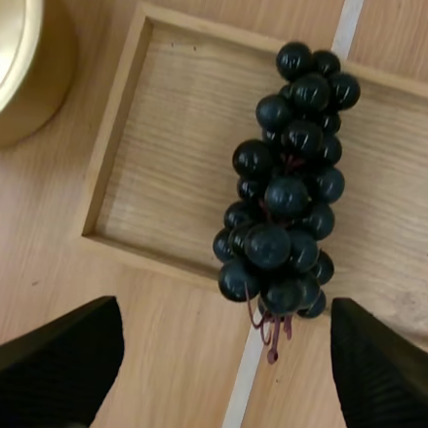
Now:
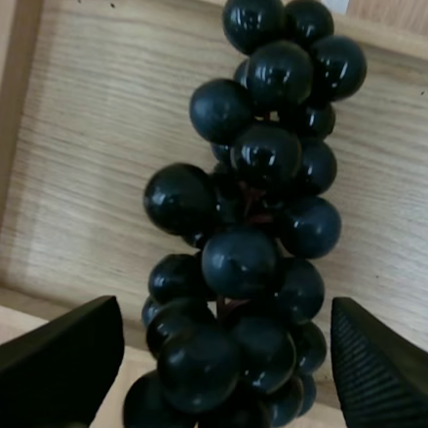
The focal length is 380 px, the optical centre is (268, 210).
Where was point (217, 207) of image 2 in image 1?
[273, 167]
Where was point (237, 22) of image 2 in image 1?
[285, 62]
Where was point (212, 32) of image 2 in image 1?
[260, 68]
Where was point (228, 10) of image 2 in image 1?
[281, 55]
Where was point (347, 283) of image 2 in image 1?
[346, 236]
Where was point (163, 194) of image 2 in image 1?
[245, 155]
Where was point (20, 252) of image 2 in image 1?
[117, 212]
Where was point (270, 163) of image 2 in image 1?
[305, 141]
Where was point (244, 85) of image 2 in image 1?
[288, 98]
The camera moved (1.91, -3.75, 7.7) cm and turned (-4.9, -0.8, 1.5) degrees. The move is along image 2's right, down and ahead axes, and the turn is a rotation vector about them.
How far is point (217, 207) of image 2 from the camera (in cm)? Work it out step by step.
In image 1: (273, 167)
Lens distortion: small
Corrected for the turn = (273, 167) rotated by (4.9, 0.8, -1.5) degrees = (277, 133)
Disparity in y = 133 - 207 = -74 px
Pixels from centre = 133 - 210 = -77 px
Depth = (focal length * move down - pixels from centre * move ahead) / disparity = (380 * (-3.75) - (-77) * 7.7) / (-74) = (-1425 - (-592.9)) / (-74) = -832.1 / (-74) = 11.2 cm
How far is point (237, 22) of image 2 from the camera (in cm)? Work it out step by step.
In image 1: (285, 62)
Lens distortion: small
Corrected for the turn = (285, 62) rotated by (4.9, 0.8, -1.5) degrees = (287, 23)
Disparity in x = 287 - 237 = 50 px
Pixels from centre = 287 - 268 = 19 px
Depth = (focal length * move right - pixels from centre * move ahead) / disparity = (380 * 1.91 - 19 * 7.7) / 50 = (725.8 - 146.3) / 50 = 579.5 / 50 = 11.6 cm
